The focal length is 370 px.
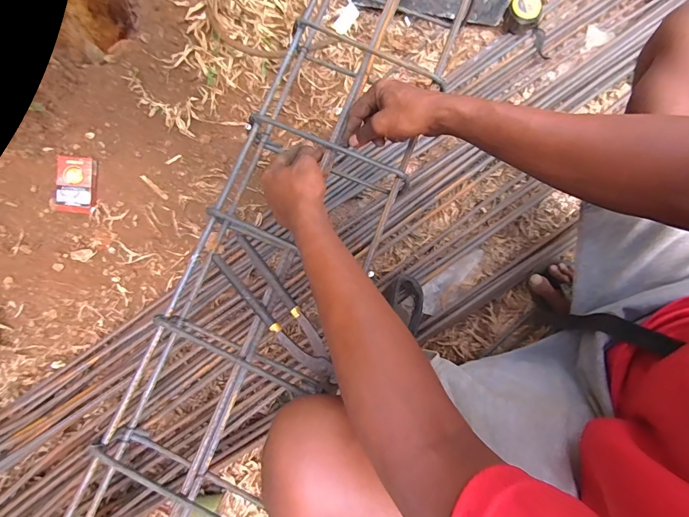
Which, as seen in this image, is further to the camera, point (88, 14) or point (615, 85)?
point (615, 85)

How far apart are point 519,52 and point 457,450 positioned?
937mm

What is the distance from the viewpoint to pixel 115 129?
0.678 metres

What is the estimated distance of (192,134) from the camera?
71.8cm

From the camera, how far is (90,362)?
2.173ft

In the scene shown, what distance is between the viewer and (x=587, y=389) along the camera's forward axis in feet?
1.272

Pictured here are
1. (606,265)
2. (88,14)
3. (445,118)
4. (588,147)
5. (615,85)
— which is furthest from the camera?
(615,85)

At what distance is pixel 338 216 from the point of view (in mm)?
783

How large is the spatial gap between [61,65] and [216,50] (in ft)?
0.886

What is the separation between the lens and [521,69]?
2.799 ft

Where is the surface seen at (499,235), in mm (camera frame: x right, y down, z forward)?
(323, -48, 771)

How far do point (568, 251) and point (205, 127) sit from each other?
0.762m

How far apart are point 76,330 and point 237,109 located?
1.690 feet

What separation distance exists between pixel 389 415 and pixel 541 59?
0.940 metres

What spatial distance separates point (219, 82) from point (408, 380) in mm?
692

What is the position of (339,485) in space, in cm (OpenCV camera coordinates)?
(-0.4, 16.8, 27.3)

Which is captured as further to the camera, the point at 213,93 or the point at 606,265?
the point at 213,93

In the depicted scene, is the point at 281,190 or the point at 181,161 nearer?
the point at 281,190

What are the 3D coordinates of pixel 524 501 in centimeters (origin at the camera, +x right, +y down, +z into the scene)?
(8.9, 12.1, 18.3)

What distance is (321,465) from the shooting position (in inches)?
10.79

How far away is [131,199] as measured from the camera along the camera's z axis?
0.684 meters

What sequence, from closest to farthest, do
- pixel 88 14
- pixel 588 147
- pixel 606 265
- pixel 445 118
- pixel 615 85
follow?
pixel 588 147 → pixel 445 118 → pixel 606 265 → pixel 88 14 → pixel 615 85

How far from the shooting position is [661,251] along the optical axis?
0.449 m
